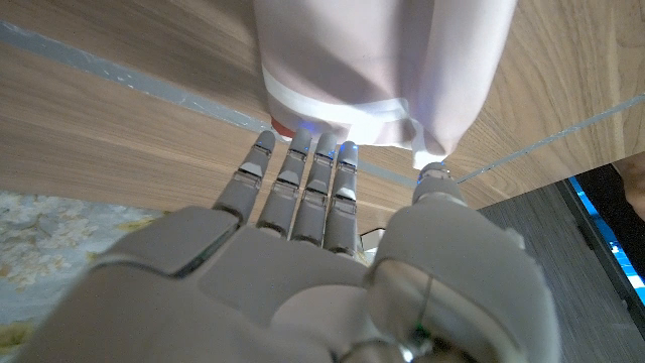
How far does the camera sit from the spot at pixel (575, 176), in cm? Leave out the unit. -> 132.6
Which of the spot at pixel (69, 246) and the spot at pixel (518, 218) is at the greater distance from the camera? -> spot at pixel (518, 218)
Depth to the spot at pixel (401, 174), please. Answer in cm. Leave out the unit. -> 36.8
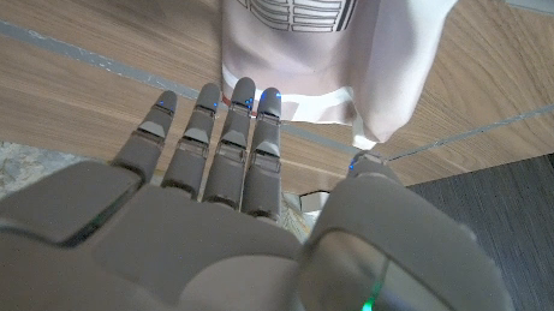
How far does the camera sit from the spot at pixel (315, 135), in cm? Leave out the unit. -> 40.1
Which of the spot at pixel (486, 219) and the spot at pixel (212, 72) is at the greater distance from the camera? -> spot at pixel (486, 219)
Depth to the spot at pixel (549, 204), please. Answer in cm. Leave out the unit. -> 149.3
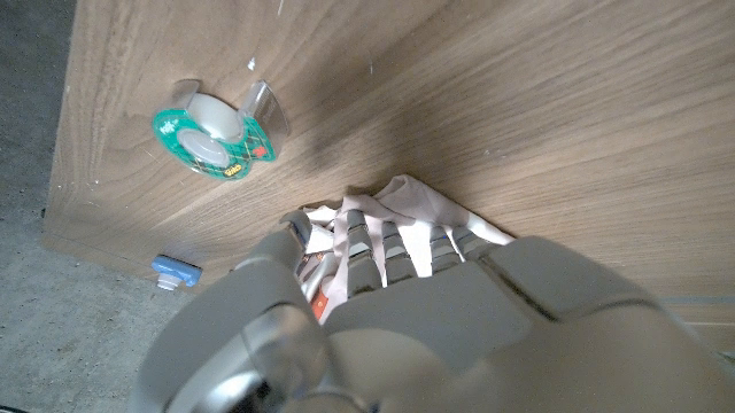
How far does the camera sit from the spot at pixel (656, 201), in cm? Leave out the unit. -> 16.4
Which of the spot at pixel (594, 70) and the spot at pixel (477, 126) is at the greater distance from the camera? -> spot at pixel (477, 126)
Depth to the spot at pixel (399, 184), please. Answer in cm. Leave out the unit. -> 18.1
